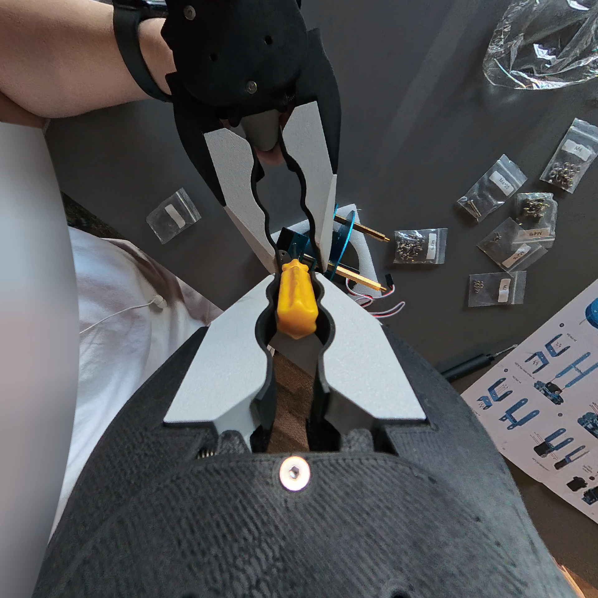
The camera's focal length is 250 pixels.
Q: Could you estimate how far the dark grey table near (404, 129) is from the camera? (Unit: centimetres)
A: Estimated at 26.8 cm.
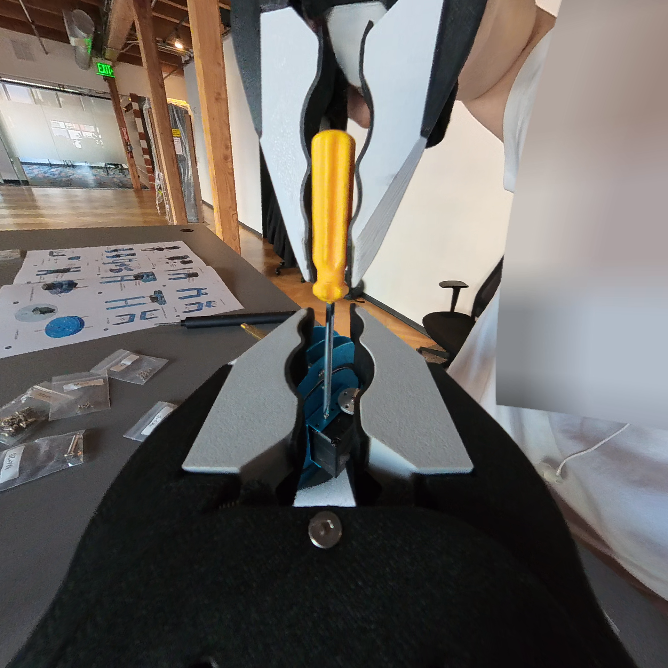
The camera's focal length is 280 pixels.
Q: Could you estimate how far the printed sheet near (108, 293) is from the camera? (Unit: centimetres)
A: Estimated at 42.7 cm.
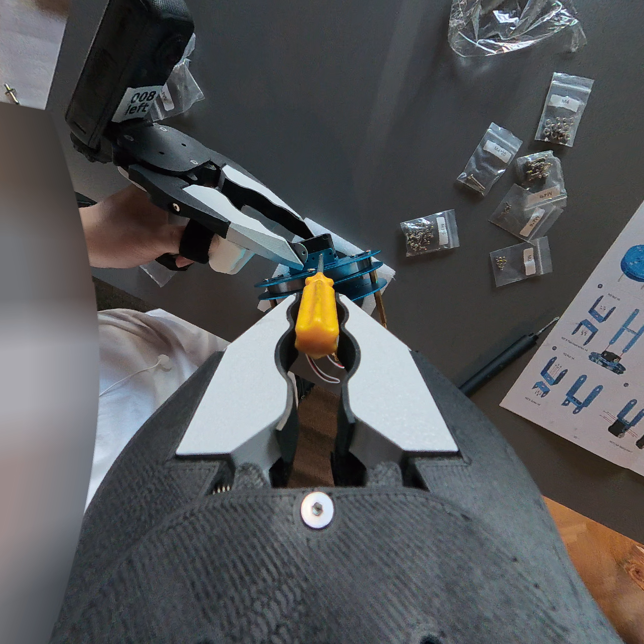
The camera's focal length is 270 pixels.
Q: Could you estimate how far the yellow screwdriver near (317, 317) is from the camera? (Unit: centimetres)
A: Estimated at 10.2 cm.
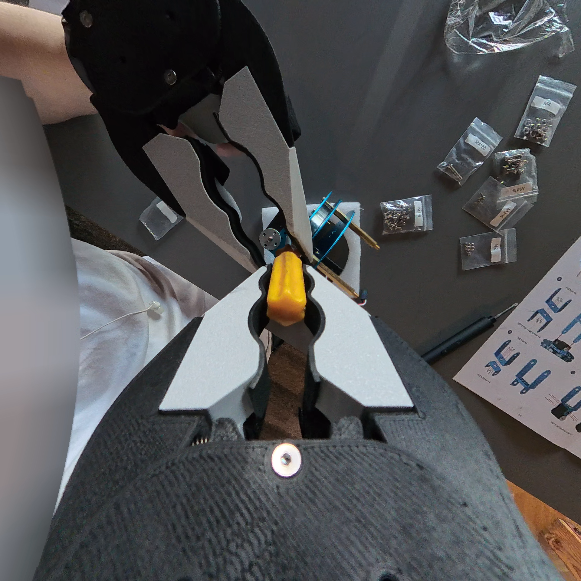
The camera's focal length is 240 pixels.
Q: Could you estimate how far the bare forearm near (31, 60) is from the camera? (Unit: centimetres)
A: Estimated at 20.2 cm.
